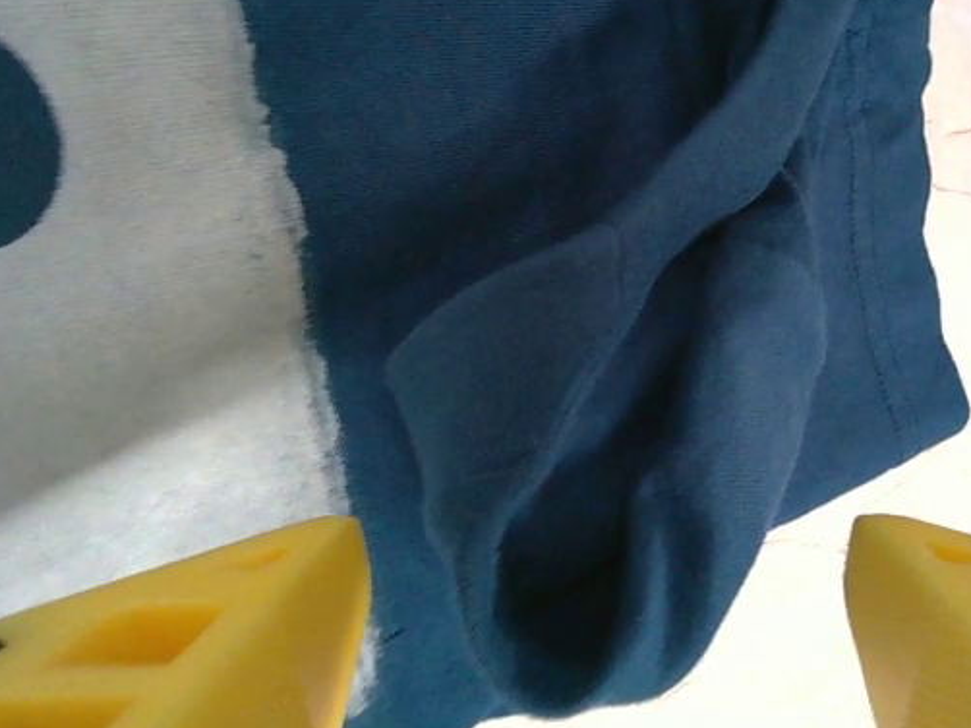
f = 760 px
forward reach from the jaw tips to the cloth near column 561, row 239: 65 mm
